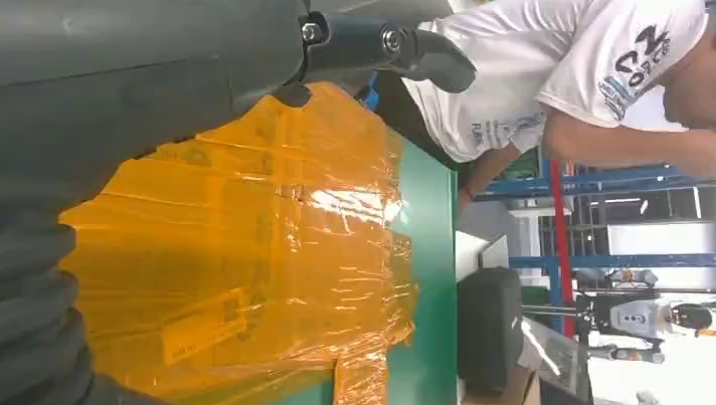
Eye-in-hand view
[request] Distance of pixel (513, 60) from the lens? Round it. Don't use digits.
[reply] seventy-nine centimetres
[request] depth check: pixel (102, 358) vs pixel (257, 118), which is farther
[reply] pixel (257, 118)
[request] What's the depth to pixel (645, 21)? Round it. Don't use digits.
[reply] sixty-five centimetres
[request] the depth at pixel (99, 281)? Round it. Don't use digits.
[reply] twenty-five centimetres
